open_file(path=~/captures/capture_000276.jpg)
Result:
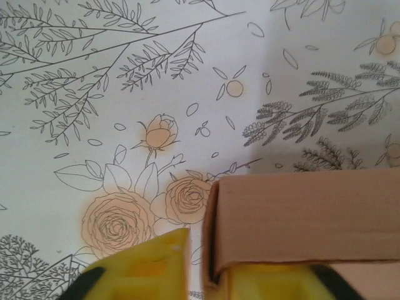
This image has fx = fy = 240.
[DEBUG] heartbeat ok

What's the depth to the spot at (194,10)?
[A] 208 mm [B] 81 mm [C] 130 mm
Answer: [C] 130 mm
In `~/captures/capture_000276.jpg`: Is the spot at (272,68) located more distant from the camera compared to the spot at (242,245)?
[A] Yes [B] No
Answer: [A] Yes
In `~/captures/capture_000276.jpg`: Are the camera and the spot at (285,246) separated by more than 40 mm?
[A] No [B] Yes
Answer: [B] Yes
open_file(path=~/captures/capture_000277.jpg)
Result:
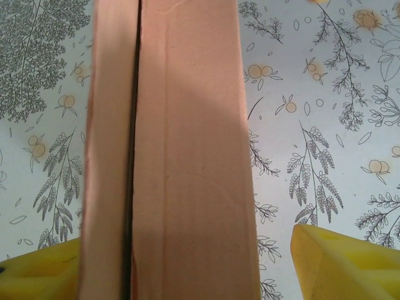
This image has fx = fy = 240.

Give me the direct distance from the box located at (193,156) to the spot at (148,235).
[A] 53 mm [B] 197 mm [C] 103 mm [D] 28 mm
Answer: [D] 28 mm
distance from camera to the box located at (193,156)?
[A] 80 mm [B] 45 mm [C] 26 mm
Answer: [A] 80 mm
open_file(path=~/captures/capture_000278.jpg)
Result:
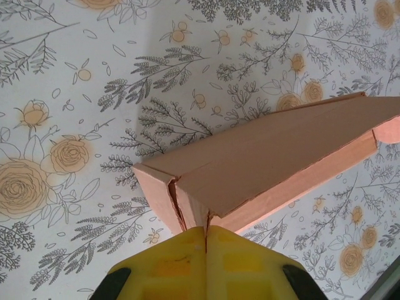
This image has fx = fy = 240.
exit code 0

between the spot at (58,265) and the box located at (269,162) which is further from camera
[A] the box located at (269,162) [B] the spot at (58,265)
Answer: [B] the spot at (58,265)
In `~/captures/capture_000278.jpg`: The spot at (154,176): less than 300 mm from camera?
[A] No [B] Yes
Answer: [B] Yes
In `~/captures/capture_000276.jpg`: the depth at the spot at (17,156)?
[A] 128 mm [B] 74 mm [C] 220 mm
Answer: [A] 128 mm
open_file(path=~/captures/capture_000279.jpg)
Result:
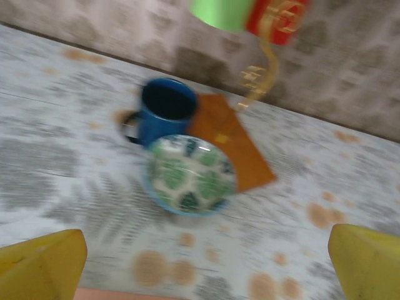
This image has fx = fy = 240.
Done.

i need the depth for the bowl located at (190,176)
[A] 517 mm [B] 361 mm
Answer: [B] 361 mm
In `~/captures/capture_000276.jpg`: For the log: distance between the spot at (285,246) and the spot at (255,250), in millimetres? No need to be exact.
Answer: 9 mm
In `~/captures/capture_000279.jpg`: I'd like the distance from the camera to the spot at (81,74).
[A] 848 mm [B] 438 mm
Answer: [B] 438 mm
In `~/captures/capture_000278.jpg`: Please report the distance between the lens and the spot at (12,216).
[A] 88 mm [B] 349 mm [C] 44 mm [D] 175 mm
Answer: [D] 175 mm
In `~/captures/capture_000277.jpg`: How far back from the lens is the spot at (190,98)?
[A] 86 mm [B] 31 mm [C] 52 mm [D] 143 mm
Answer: [A] 86 mm
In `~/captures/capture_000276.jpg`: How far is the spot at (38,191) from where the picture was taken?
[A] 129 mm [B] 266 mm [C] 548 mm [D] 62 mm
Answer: [A] 129 mm
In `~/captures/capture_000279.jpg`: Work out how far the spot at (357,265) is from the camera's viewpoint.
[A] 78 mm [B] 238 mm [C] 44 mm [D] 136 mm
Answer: [A] 78 mm
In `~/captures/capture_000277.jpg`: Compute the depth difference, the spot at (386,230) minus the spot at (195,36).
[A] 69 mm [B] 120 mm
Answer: [A] 69 mm
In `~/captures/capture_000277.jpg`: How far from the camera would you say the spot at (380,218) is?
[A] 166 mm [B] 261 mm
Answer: [A] 166 mm
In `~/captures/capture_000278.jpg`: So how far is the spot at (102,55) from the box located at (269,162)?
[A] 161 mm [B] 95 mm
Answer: [A] 161 mm
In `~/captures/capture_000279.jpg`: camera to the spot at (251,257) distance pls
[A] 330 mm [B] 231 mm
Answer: [A] 330 mm
